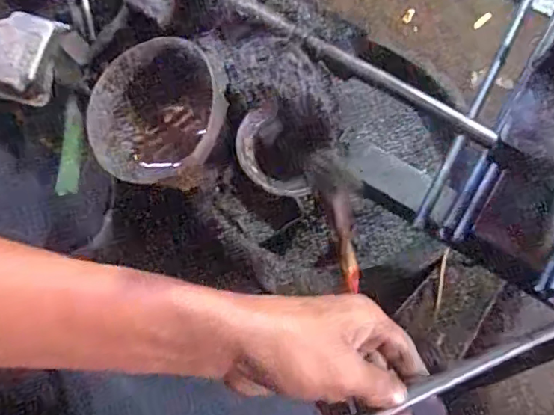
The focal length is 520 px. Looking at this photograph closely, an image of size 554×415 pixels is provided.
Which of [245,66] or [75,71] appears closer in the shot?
[245,66]

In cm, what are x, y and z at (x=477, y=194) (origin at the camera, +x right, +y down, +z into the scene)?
(18.3, -1.2, 45.8)

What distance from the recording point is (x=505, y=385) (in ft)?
3.47

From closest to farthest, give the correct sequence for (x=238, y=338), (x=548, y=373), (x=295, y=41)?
(x=238, y=338)
(x=295, y=41)
(x=548, y=373)

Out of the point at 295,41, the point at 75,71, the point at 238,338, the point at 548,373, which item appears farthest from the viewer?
the point at 548,373

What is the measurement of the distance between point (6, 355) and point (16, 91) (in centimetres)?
28.4

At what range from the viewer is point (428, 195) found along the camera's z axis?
47.1 cm

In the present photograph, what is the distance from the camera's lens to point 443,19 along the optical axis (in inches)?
49.09

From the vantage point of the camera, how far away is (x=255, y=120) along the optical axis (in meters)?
0.45

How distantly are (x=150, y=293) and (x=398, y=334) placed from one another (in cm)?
16.0

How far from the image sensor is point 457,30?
4.072 ft

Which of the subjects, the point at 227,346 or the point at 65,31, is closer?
the point at 227,346

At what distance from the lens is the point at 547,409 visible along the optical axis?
0.99 metres

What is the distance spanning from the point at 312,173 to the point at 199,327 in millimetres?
190

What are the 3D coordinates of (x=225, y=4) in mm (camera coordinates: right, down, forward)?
(-44, -176, 448)

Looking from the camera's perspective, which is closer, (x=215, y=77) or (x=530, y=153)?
(x=530, y=153)

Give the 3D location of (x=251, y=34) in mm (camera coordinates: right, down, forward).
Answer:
(-21, -152, 450)

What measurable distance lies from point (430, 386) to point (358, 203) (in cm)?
18.6

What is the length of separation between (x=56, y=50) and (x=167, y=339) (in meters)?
0.33

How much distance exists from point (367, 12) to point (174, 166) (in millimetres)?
926

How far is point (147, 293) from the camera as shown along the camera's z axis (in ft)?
1.01

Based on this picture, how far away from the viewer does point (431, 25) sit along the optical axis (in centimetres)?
124.9

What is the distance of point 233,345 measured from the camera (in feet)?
0.97
